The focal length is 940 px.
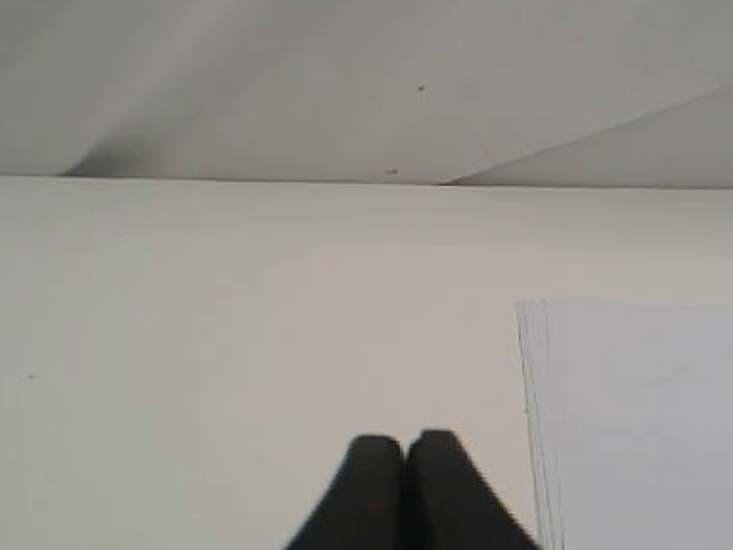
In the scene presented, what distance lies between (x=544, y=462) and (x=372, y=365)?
0.111 metres

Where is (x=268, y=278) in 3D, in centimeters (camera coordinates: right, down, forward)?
(-5.9, 0.2, 57.2)

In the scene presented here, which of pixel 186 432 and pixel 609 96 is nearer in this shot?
pixel 186 432

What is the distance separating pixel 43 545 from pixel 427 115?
392 mm

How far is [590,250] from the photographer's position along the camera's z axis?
610 mm

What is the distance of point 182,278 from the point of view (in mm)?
572

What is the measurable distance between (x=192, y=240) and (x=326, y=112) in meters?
0.131

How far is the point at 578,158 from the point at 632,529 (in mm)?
351

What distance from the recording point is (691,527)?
0.391 m

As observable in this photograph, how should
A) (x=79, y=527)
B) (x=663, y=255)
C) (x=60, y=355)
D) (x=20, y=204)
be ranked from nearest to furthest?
(x=79, y=527), (x=60, y=355), (x=663, y=255), (x=20, y=204)

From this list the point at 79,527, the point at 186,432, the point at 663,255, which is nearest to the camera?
the point at 79,527

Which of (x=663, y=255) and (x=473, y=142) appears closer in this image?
(x=663, y=255)

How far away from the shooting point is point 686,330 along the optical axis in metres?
0.525

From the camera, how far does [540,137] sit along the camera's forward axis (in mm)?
670

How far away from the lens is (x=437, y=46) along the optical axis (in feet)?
2.061

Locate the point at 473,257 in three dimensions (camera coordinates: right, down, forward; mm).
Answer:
(69, -11, 599)

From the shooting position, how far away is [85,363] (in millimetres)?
497

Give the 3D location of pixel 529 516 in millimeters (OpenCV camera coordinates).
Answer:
(69, 102, 396)

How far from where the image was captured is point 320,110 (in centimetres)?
65.7

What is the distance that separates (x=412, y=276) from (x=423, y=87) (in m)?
0.148

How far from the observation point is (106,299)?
0.552m

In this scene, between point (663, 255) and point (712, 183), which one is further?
point (712, 183)

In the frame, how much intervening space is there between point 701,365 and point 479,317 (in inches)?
4.83
